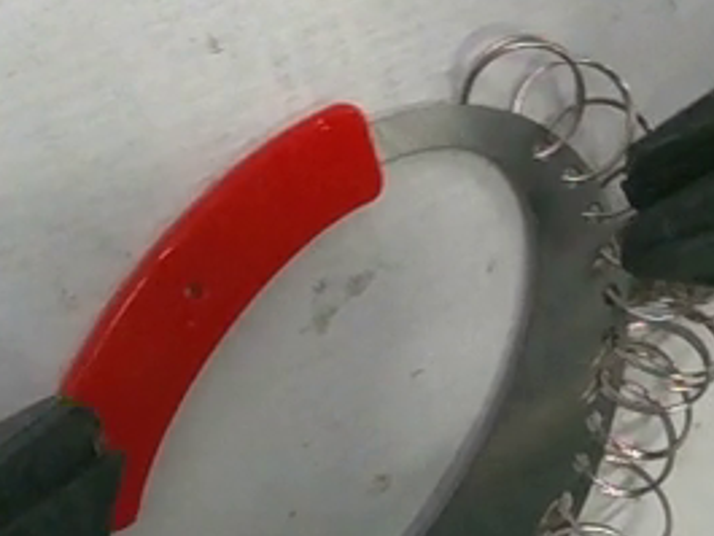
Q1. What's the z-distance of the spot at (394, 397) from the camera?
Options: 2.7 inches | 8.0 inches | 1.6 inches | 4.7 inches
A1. 8.0 inches

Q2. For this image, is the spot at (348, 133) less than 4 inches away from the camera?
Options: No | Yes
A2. No

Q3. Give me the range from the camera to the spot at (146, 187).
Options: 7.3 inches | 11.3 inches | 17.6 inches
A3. 7.3 inches

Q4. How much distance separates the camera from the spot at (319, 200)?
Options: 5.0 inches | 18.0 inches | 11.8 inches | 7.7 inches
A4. 7.7 inches

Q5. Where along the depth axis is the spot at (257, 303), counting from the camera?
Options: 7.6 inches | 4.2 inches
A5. 7.6 inches

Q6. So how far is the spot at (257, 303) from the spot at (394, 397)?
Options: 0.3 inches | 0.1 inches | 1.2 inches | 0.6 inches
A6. 1.2 inches

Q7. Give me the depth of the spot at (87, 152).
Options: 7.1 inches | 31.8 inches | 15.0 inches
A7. 7.1 inches

